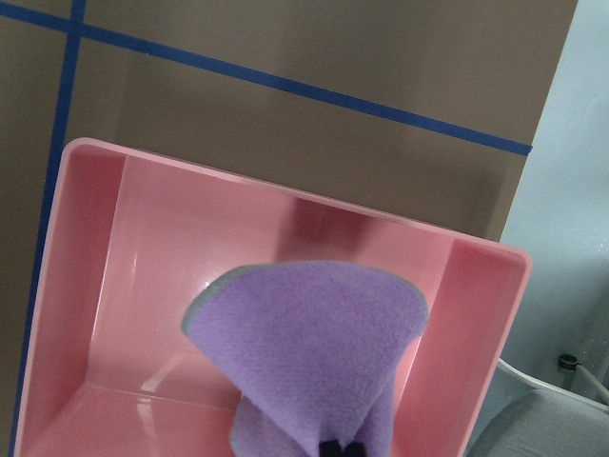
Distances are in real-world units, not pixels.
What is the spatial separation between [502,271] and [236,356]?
0.754 feet

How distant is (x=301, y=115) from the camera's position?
1.235 ft

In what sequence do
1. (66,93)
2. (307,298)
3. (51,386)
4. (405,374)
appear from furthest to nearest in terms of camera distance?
(405,374)
(66,93)
(51,386)
(307,298)

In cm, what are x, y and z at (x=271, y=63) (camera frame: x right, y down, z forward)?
(-2.8, -13.6, 36.5)

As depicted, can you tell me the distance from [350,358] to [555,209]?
44.49 inches

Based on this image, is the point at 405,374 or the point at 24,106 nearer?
the point at 24,106

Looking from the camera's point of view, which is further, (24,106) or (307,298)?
(24,106)

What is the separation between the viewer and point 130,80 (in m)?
0.356

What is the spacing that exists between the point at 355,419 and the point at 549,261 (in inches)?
45.98

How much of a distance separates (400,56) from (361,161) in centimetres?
9.4

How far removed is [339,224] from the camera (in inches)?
15.45

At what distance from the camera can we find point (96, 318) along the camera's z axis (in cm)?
38.8

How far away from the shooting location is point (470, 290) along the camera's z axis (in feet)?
1.212

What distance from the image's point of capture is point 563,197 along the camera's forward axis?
43.98 inches

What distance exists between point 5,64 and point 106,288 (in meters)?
0.196

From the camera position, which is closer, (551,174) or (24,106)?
(24,106)

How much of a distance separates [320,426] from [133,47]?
323 mm

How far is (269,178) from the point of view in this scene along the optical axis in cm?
38.3

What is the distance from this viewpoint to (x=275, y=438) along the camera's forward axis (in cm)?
19.6

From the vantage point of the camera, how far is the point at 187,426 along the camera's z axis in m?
0.392

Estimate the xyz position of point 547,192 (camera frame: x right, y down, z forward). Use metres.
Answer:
(0.612, -0.087, 1.113)

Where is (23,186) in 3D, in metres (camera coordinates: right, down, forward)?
(-0.234, -0.034, 0.363)

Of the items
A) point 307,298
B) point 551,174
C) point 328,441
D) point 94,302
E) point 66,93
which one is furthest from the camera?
point 551,174
